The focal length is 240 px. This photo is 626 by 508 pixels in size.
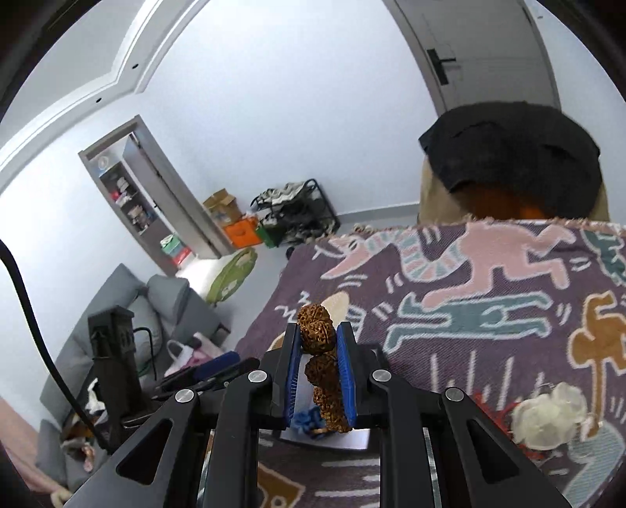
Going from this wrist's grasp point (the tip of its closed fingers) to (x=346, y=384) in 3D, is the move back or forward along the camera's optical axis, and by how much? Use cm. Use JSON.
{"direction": "back", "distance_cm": 5.1}

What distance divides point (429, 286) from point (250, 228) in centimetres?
230.7

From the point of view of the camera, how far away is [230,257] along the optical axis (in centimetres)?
270.6

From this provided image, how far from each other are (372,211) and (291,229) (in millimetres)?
714

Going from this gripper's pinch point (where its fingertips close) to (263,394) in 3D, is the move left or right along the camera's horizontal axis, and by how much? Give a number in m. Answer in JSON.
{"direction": "left", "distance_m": 0.020}

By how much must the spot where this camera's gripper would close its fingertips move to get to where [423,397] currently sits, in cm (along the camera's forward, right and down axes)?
(-6.2, 3.5, 0.6)

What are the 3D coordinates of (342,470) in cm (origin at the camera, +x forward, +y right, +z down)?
(19.1, 2.7, 21.7)

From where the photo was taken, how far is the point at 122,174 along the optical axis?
2.520 meters

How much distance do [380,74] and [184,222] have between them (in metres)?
2.622

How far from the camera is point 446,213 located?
0.477m

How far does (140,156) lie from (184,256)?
68.15 inches

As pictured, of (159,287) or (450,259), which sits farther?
(159,287)

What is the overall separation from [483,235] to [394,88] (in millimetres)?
1305

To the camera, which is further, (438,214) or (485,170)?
(438,214)

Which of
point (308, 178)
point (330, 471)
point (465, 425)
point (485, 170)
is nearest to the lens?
point (465, 425)

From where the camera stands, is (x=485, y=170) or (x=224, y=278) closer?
(x=485, y=170)

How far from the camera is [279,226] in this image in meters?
2.087

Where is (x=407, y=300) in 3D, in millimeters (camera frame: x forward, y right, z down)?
(325, 129, 44)

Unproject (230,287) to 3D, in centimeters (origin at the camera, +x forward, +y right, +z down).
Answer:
(216.9, -81.5, 17.6)

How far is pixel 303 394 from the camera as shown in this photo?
0.828ft

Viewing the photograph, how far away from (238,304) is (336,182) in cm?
125.3

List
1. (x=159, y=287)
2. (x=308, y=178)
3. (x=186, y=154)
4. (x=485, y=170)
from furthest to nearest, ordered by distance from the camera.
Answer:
(x=186, y=154), (x=308, y=178), (x=159, y=287), (x=485, y=170)

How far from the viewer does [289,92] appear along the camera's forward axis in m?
1.331

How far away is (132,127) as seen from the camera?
1638mm

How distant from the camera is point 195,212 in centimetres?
244.7

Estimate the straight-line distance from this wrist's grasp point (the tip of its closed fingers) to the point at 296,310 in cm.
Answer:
29.2

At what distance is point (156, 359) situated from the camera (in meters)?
1.142
